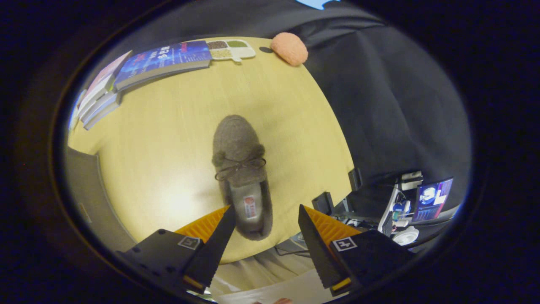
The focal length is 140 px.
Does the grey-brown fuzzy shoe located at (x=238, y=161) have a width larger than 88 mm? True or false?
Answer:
False.
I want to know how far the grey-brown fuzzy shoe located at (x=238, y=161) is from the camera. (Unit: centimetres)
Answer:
Approximately 18.2 cm.
